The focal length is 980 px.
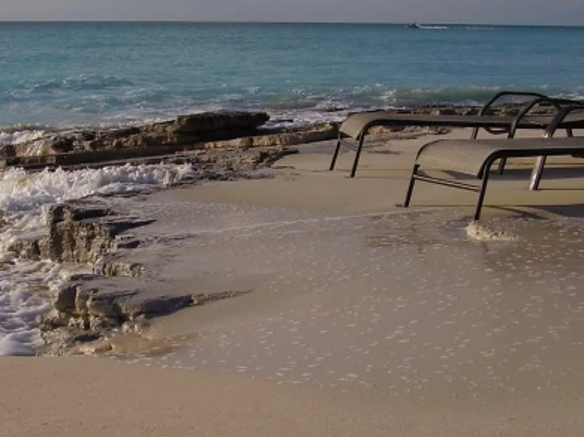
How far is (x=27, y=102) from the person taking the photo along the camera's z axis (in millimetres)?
24276

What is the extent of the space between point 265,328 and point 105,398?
99cm

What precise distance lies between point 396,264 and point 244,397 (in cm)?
193

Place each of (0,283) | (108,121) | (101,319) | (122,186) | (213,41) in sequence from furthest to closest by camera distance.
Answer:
(213,41), (108,121), (122,186), (0,283), (101,319)

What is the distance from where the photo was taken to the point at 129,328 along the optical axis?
15.5 ft

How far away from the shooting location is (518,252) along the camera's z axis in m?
5.58

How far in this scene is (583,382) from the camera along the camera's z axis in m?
3.71

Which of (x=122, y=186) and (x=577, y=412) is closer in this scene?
(x=577, y=412)

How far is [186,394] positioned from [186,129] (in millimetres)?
8524

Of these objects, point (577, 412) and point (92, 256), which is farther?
point (92, 256)

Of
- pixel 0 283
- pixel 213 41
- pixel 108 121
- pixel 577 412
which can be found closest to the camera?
pixel 577 412

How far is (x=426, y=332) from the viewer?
14.1 feet

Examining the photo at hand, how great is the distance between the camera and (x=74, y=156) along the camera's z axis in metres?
10.5

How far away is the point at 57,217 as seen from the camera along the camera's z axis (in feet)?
21.9

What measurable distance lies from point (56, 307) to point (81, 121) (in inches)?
602

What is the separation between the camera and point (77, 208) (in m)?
6.92

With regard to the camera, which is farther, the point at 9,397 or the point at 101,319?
the point at 101,319

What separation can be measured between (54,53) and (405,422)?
146 feet

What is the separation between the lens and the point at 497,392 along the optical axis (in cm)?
363

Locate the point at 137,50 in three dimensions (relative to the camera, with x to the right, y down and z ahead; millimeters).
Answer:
(-7974, -8669, 50112)

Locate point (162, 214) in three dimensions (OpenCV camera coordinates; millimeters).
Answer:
(-923, -27, 6955)

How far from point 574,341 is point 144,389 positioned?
178cm

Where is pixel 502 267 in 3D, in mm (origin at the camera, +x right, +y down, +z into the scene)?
(1112, 257, 5275)
